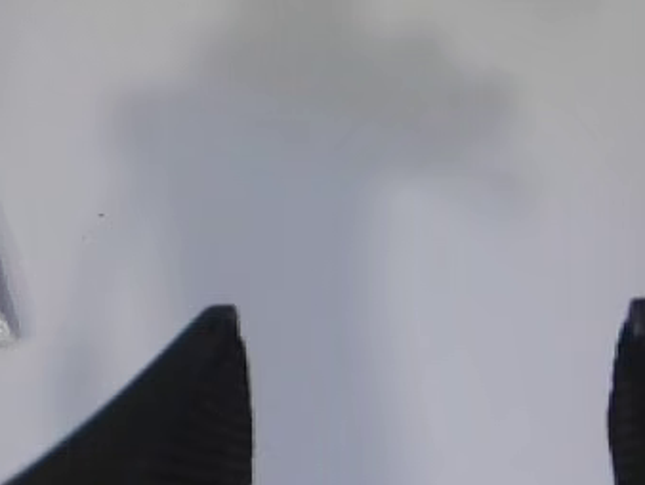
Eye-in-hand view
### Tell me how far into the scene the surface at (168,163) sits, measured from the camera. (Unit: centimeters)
Around 42.3 cm.

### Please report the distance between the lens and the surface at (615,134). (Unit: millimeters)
Estimated at 453 mm.

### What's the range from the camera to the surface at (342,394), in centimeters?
42.3 cm, roughly.

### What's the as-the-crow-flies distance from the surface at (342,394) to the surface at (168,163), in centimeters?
Just about 12.7 cm.

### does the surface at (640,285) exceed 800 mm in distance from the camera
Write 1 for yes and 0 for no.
0

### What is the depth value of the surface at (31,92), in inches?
Maybe 16.5 in.

